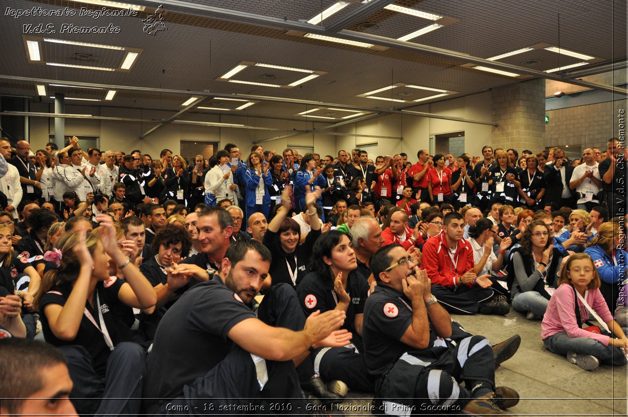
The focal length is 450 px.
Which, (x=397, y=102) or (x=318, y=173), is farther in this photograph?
(x=397, y=102)

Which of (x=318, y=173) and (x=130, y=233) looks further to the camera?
(x=318, y=173)

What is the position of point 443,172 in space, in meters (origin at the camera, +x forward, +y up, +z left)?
(9.32, 0.74, -2.68)

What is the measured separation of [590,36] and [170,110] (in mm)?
12348

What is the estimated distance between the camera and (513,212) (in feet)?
20.6

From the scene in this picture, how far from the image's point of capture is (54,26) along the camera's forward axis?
7438mm

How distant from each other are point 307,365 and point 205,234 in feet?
3.80

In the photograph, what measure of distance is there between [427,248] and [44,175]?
251 inches

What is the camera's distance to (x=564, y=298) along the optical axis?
3.42 meters

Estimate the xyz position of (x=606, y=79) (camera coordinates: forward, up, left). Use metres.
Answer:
(8.15, 2.34, -5.28)

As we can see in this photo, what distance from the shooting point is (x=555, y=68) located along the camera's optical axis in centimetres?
1034

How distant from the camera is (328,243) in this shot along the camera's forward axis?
3.10 meters

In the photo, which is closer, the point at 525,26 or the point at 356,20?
the point at 356,20

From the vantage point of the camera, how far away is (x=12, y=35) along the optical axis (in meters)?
7.91

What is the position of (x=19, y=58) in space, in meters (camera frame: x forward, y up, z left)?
(9.23, 3.08, 6.02)

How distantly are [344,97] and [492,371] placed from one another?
1165cm

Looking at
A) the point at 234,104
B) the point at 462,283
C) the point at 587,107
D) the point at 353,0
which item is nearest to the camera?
the point at 462,283

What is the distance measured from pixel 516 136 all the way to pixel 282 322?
455 inches

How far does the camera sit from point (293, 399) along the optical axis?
2020 millimetres

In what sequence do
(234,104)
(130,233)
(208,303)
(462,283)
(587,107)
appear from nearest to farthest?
1. (208,303)
2. (130,233)
3. (462,283)
4. (587,107)
5. (234,104)

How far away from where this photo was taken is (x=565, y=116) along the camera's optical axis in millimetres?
11492

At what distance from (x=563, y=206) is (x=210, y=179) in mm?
6215

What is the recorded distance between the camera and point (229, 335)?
5.89ft
